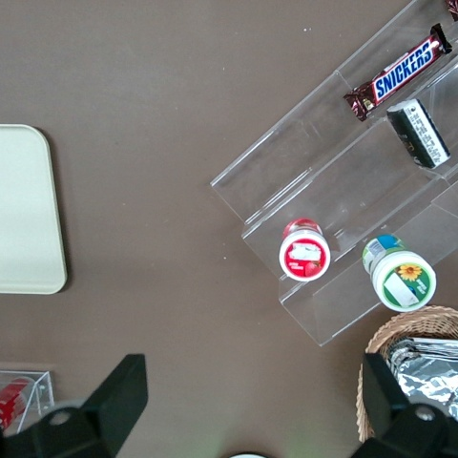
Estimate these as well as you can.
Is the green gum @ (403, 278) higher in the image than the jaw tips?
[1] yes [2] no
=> 1
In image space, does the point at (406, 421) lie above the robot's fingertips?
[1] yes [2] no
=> 2
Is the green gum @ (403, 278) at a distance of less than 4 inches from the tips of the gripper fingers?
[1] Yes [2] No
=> 2
